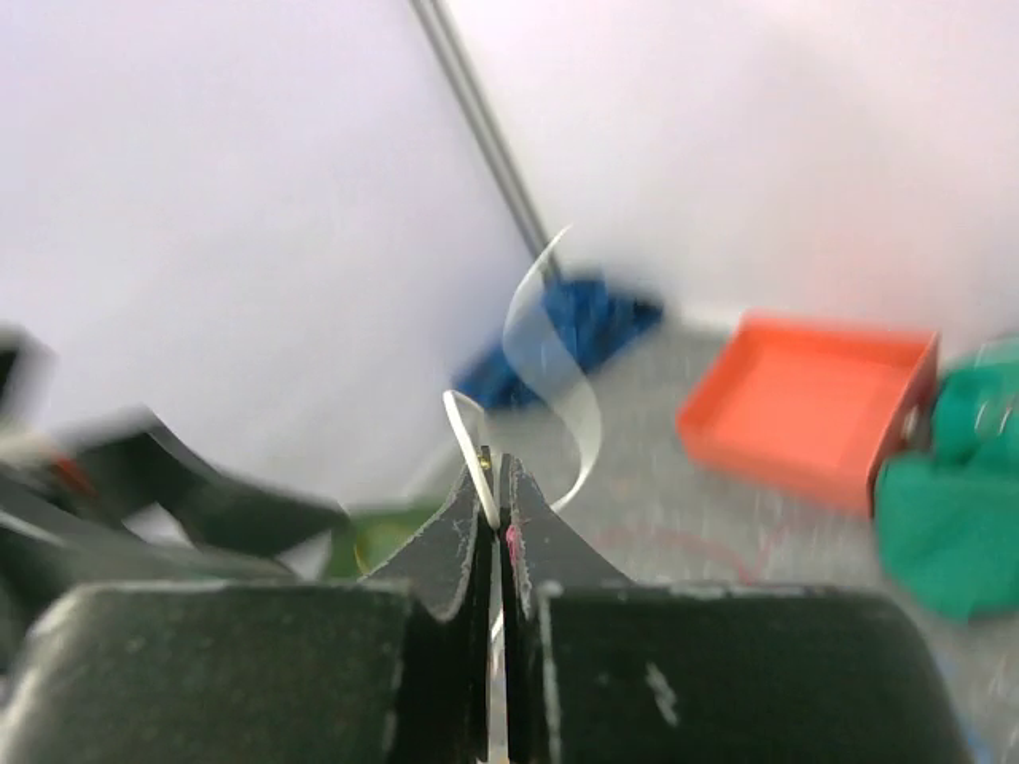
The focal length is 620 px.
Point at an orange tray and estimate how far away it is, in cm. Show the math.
Position in the image: (801, 406)
Edges: (717, 362), (902, 426)
Size in pixels = √((902 - 717)² + (426 - 362)²) = 196 px
True size ≈ 20.4 cm
Depth = focal length × true size / size in pixels = 620 × 20.4 / 196 = 64.5 cm
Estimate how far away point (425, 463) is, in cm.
94.5
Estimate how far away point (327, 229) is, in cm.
76.6
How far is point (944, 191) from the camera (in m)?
0.55
